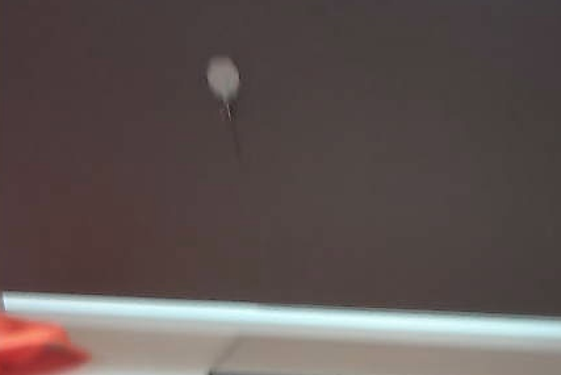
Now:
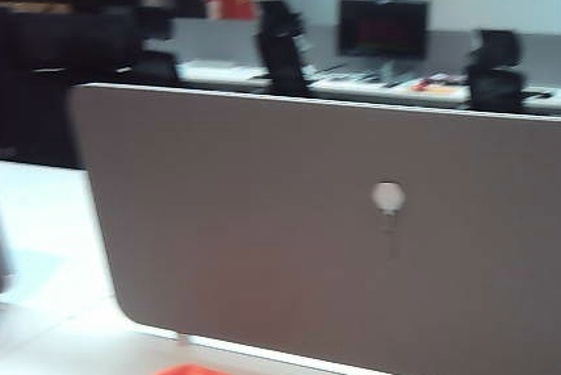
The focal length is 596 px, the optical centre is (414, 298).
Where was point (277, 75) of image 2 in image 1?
hidden
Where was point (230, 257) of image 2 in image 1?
[34, 181]
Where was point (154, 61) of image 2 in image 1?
out of view
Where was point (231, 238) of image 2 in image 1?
[33, 156]
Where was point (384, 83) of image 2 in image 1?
hidden
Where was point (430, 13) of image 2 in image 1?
hidden
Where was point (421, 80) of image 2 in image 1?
hidden
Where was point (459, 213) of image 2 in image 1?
[304, 93]
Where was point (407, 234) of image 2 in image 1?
[248, 126]
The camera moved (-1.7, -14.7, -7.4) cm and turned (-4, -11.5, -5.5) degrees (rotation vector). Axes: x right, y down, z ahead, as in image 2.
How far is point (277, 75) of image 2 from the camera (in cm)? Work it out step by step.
Same point in image 1: hidden, so can't triangulate
Estimated depth: about 308.9 cm
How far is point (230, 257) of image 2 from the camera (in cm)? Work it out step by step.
Same point in image 1: (34, 181)
Lens distortion: small
Corrected for the turn = (34, 181) rotated by (4, 11.5, 5.5) degrees = (193, 123)
Parallax in y = 123 - 257 = -134 px
Pixels from centre = 123 - 298 = -175 px
Depth = (focal length * move down - pixels from centre * move ahead) / parallax = (596 * (-14.7) - (-175) * (-7.4)) / (-134) = (-8761.2 - 1295) / (-134) = -10056.2 / (-134) = 75.0 cm
